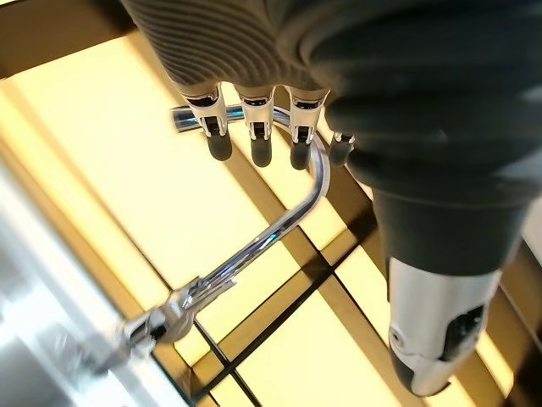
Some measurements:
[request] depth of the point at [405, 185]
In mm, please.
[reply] 66 millimetres.
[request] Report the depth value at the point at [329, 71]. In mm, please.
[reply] 65 millimetres.
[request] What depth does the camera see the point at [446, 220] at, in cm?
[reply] 6.6 centimetres.
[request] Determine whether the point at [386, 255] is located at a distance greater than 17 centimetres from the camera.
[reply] Nope.
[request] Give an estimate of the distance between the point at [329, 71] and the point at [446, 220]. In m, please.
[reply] 0.046 metres.
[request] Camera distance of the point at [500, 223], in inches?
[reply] 2.5 inches.
